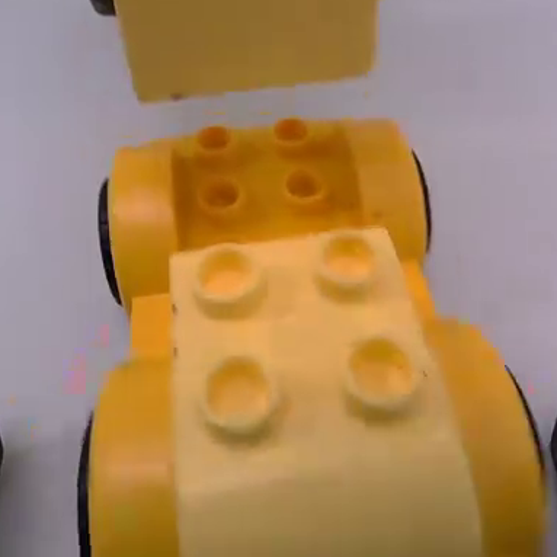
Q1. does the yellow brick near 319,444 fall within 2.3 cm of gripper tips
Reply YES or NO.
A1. NO

